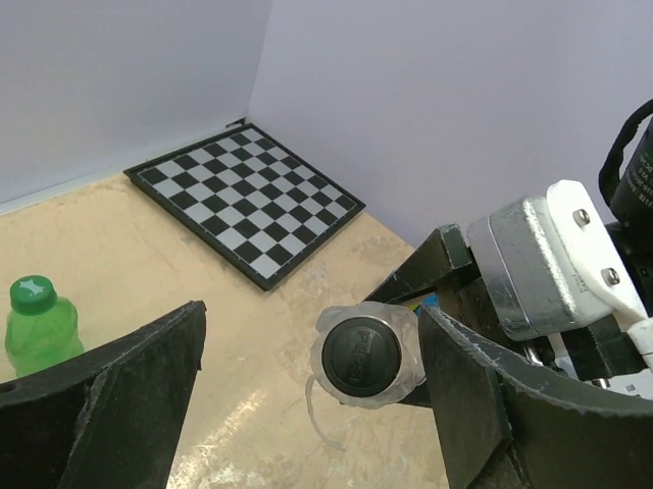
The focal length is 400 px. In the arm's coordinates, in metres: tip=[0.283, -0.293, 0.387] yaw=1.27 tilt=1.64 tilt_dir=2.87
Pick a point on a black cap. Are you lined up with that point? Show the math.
Black cap: at (361, 351)
Spot straight below the gripper: below the picture
Gap right in the picture ≈ 0.021 m
Gap up in the picture ≈ -0.010 m (measured in the arm's xy plane; from this camera angle, the point appears above the landing spot)
Picture right, in the arm's axes = (cos(yaw), sin(yaw)) = (cos(1.27), sin(1.27)) = (0.296, 0.955)
Picture up, in the arm's axes = (-sin(yaw), cos(yaw)) = (-0.955, 0.296)
Move = gap right × picture right + gap up × picture up = 0.021 × (0.296, 0.955) + (-0.010) × (-0.955, 0.296) = (0.016, 0.017) m
New position = tip + move = (0.283, -0.293) + (0.016, 0.017) = (0.299, -0.276) m
Length of the move = √(0.016² + 0.017²) = 0.023 m
Lined up (within 0.02 m)? 0.023 ≥ 0.02, so no
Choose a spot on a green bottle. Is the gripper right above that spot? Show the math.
Green bottle: at (42, 340)
Spot straight below the gripper: below the picture
Gap right in the picture ≈ -0.180 m
Gap up in the picture ≈ 0.107 m
Picture right, in the arm's axes = (cos(yaw), sin(yaw)) = (cos(1.27), sin(1.27)) = (0.296, 0.955)
Picture up, in the arm's axes = (-sin(yaw), cos(yaw)) = (-0.955, 0.296)
Move = gap right × picture right + gap up × picture up = -0.180 × (0.296, 0.955) + 0.107 × (-0.955, 0.296) = (-0.155, -0.140) m
New position = tip + move = (0.283, -0.293) + (-0.155, -0.140) = (0.128, -0.433) m
Length of the move = √((-0.155)² + (-0.140)²) = 0.209 m
Lined up (within 0.02 m)? 0.209 ≥ 0.02, so no
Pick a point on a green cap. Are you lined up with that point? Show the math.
Green cap: at (33, 292)
Spot straight below the gripper: below the picture
Gap right in the picture ≈ -0.186 m
Gap up in the picture ≈ 0.121 m
Picture right, in the arm's axes = (cos(yaw), sin(yaw)) = (cos(1.27), sin(1.27)) = (0.296, 0.955)
Picture up, in the arm's axes = (-sin(yaw), cos(yaw)) = (-0.955, 0.296)
Move = gap right × picture right + gap up × picture up = -0.186 × (0.296, 0.955) + 0.121 × (-0.955, 0.296) = (-0.171, -0.142) m
New position = tip + move = (0.283, -0.293) + (-0.171, -0.142) = (0.112, -0.435) m
Length of the move = √((-0.171)² + (-0.142)²) = 0.222 m
Lined up (within 0.02 m)? 0.222 ≥ 0.02, so no
